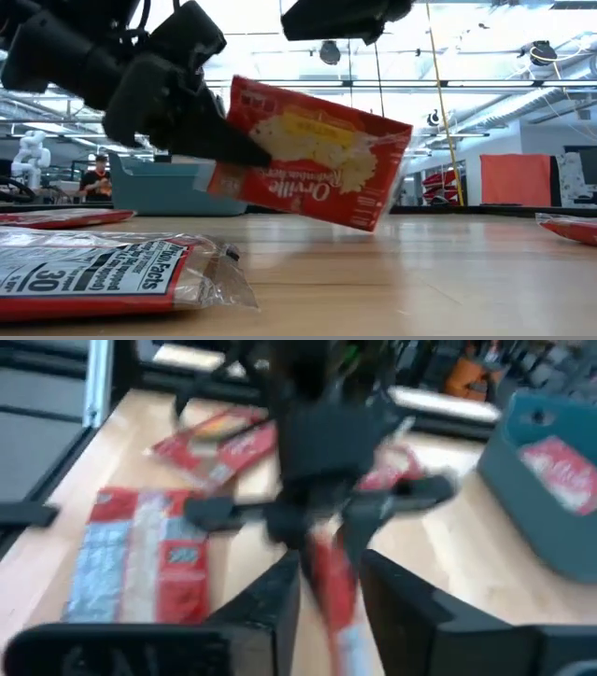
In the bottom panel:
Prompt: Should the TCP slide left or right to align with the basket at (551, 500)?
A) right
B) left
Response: A

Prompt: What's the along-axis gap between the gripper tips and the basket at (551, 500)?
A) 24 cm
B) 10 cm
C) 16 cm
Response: A

